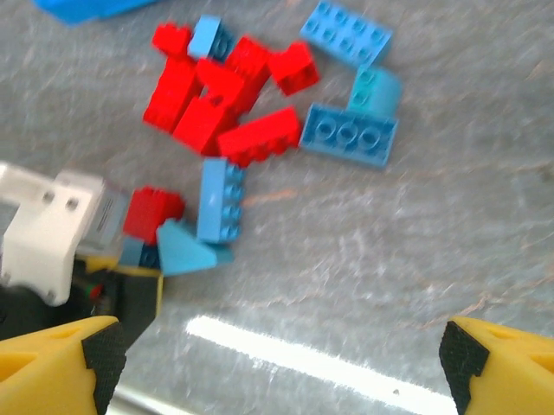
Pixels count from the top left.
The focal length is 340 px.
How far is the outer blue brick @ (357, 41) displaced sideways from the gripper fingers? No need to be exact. Approximately 6 centimetres right.
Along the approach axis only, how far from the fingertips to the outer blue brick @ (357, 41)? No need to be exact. Close to 21 centimetres.
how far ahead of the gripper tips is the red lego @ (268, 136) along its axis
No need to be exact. Looks like 18 centimetres.
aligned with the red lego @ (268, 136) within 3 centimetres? yes
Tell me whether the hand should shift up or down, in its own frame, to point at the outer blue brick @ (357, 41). Shift up.
